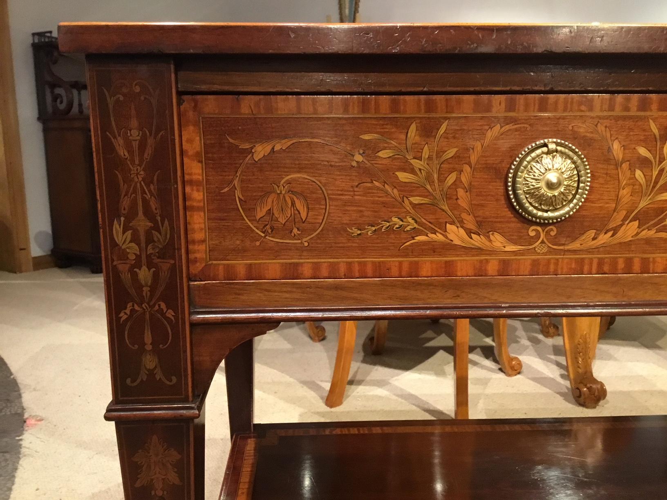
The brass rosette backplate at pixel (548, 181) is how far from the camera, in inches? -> I'd say 19.6 inches.
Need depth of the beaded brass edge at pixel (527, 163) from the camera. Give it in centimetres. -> 49.8 centimetres, roughly.
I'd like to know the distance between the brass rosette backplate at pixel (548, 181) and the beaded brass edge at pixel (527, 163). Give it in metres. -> ~0.019 metres
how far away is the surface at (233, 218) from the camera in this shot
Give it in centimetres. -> I'd say 50.0 centimetres.
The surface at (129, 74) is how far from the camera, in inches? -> The surface at (129, 74) sits about 18.8 inches away.
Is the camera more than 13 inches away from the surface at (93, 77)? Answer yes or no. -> yes
